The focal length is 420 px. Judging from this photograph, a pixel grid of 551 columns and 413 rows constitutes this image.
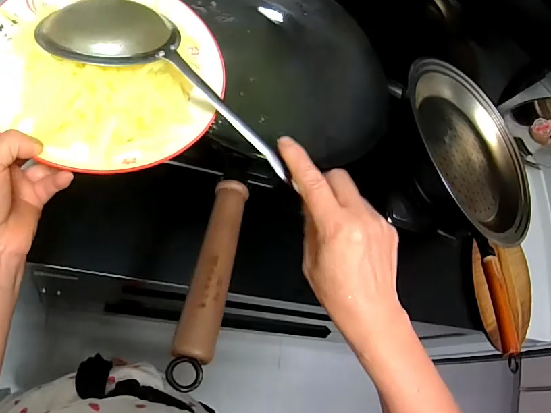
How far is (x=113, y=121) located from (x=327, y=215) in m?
0.165

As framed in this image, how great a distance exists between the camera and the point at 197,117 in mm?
323

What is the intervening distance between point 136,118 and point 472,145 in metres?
0.657

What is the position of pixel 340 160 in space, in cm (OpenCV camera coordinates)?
(8.0, -5.6, 49.6)

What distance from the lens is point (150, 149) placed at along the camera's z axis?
0.975ft

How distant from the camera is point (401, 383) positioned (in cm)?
27.8

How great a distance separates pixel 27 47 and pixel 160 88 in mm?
119

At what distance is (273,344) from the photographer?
4.601ft

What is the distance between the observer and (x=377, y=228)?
0.290m

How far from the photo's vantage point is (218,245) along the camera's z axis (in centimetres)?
32.0

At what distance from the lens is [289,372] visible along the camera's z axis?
137.8 cm

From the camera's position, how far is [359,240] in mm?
280

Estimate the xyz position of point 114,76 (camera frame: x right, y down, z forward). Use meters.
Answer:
(-0.109, -0.097, 0.275)

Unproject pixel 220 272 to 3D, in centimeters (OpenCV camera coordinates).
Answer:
(-4.1, 5.0, 31.1)

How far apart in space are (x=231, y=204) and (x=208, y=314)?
0.099 metres

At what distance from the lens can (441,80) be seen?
0.680 metres

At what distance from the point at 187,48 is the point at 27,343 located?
38.51 inches
